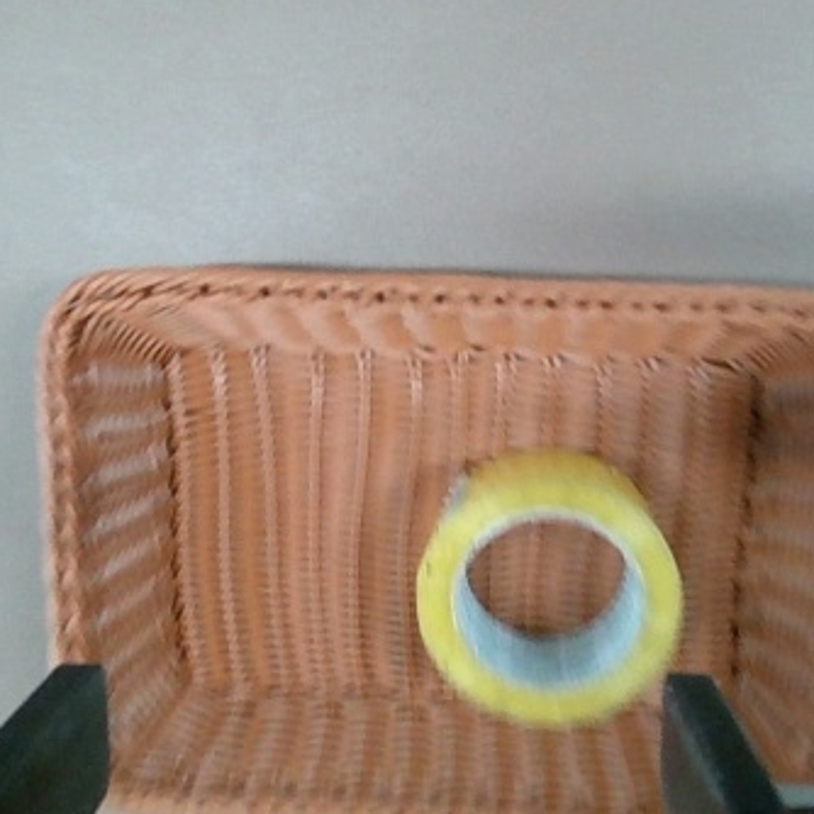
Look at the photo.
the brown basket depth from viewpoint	445 millimetres
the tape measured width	112 millimetres
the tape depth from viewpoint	415 millimetres
